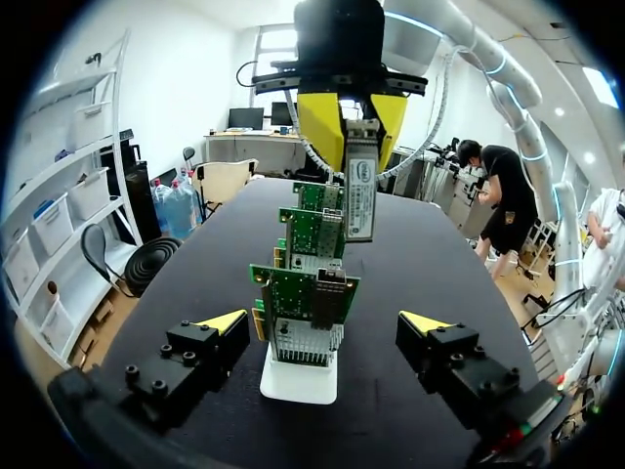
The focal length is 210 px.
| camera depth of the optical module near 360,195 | 8.8 cm |
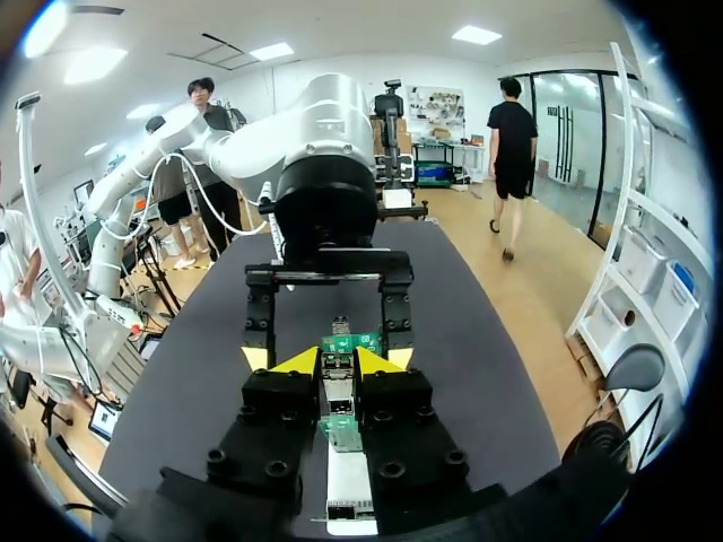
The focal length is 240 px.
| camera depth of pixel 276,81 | 283.9 cm |
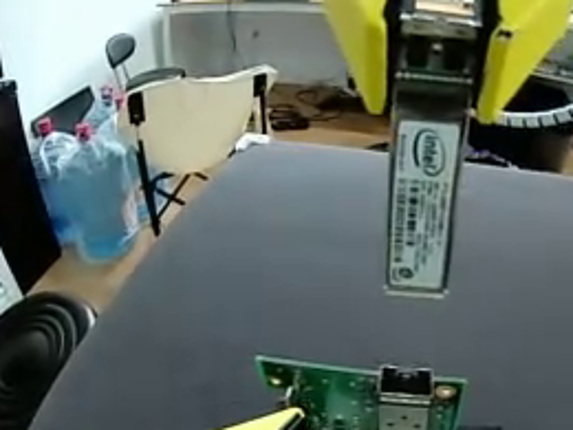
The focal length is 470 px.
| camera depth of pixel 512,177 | 51.2 cm |
